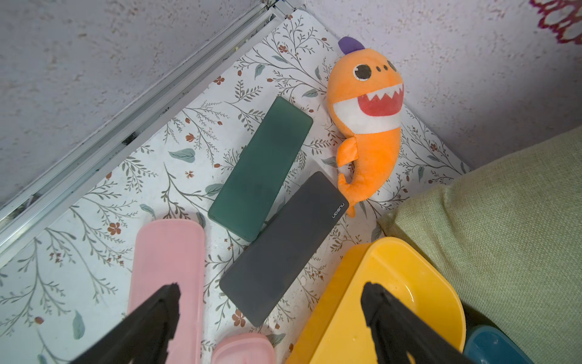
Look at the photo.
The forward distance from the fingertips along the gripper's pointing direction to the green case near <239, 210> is 149mm.
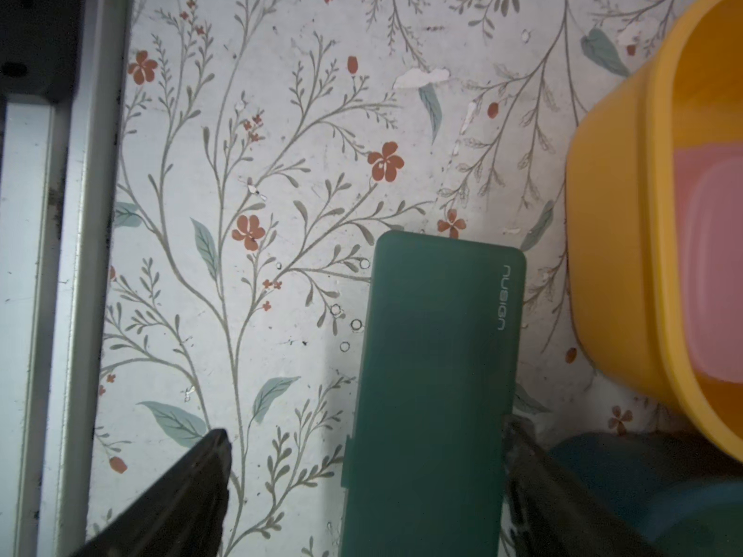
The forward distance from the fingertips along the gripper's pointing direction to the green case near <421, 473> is 23mm.
